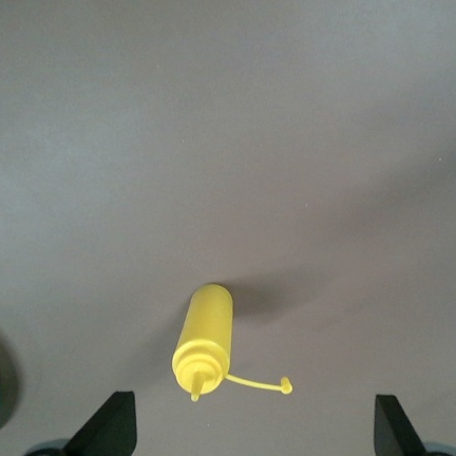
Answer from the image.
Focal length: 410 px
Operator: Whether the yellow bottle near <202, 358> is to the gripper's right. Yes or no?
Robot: no
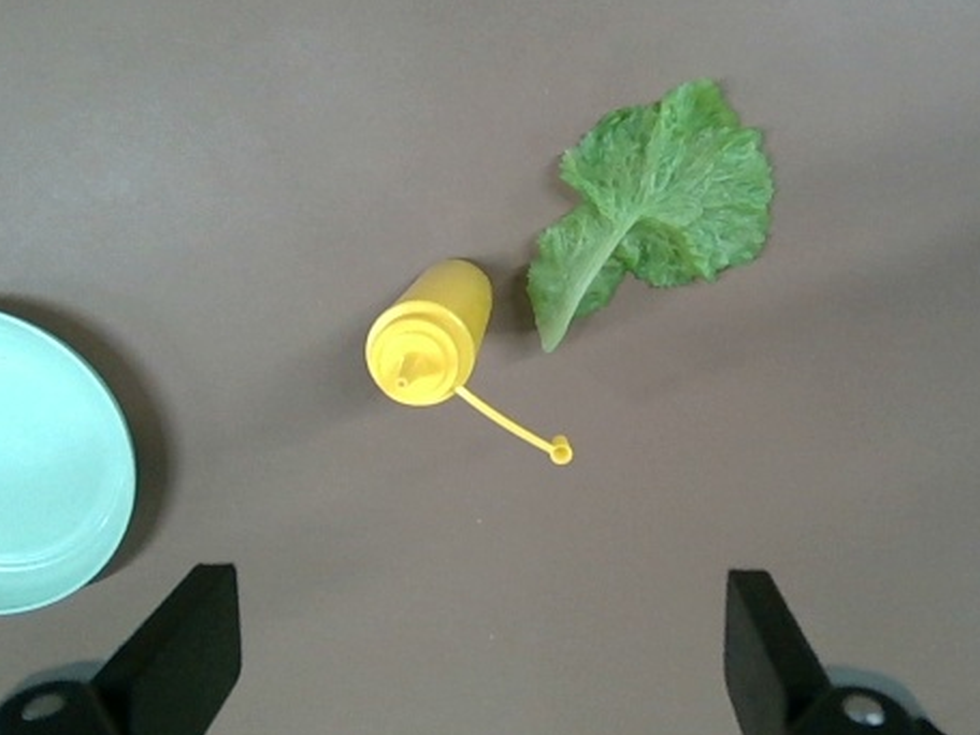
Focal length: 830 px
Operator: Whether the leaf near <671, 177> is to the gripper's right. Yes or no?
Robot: yes
